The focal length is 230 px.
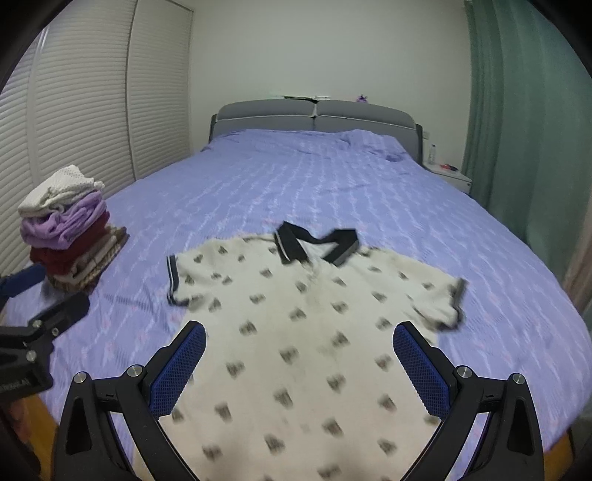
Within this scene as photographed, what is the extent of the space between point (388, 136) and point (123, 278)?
1.57 m

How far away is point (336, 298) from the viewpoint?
0.32 meters

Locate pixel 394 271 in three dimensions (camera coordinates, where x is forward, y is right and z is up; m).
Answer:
(0.367, 0.164, -0.030)

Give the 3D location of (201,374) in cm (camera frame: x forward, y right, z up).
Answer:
(22.3, -11.5, -14.2)

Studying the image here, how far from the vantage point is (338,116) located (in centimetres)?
157.9

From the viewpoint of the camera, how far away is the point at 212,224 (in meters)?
0.47

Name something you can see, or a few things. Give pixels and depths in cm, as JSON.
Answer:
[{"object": "cream polo shirt", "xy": [314, 296], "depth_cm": 31.9}]

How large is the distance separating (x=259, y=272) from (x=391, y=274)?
218mm

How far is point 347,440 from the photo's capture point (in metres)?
0.17

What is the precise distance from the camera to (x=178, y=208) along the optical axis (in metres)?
0.55

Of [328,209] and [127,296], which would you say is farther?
[328,209]

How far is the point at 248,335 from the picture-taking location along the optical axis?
268 millimetres

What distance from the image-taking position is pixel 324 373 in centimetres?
23.4

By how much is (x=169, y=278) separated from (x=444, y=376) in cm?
39.0

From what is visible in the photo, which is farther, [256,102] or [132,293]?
[256,102]

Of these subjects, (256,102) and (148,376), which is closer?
(148,376)

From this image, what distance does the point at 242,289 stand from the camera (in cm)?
32.6

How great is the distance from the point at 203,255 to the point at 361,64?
211.9 cm
